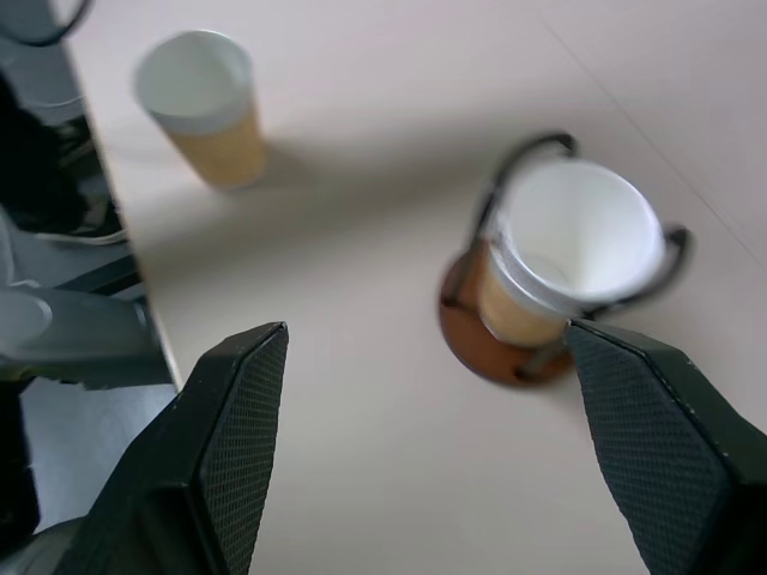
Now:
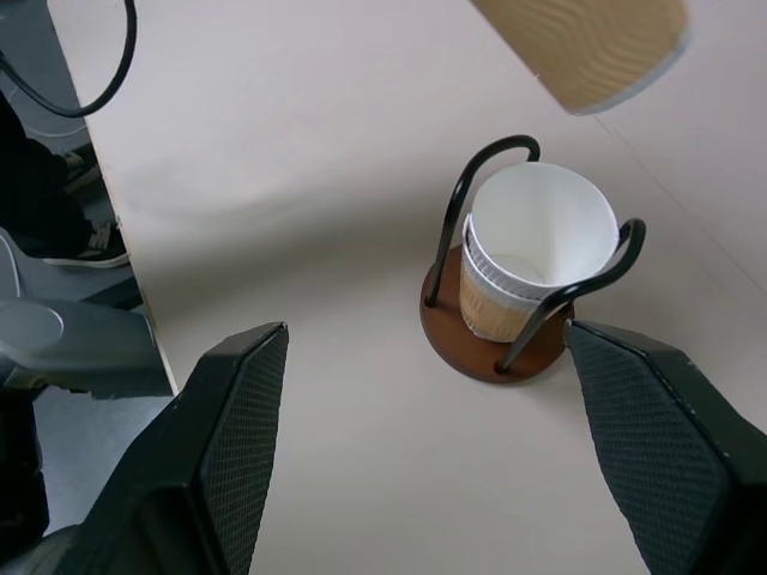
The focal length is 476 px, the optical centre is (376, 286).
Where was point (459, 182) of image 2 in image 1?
[493, 180]
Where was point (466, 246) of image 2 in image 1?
[495, 248]
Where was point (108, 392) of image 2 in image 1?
[101, 382]
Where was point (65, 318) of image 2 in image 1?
[53, 307]
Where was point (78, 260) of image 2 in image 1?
[72, 236]
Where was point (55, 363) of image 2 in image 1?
[45, 354]
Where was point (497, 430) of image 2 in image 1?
[516, 440]
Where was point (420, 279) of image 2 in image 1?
[436, 275]
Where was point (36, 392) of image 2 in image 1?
[23, 384]
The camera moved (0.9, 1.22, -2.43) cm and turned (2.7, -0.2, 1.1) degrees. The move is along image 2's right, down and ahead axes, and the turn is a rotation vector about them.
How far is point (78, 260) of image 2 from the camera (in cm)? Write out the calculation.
Match in image 1: (72, 236)
Lens distortion: small
Corrected for the turn = (72, 236) rotated by (-2.7, 0.2, -1.1) degrees = (75, 264)
Parallax in y = 264 − 260 = 4 px, too small to triangulate
Depth by eye ≈ 118.3 cm
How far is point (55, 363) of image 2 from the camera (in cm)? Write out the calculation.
Match in image 1: (45, 354)
Lens distortion: small
Corrected for the turn = (45, 354) rotated by (-2.7, 0.2, -1.1) degrees = (46, 383)
Parallax in y = 383 − 363 = 20 px
Pixels from centre = 383 − 286 = 97 px
Depth = (focal length × move down − pixels from centre × move ahead) ÷ parallax = (476 × 1.22 − 97 × (-2.43)) ÷ 20 = (580.72 − (-235.71)) ÷ 20 = 816.43 ÷ 20 = 40.8 cm
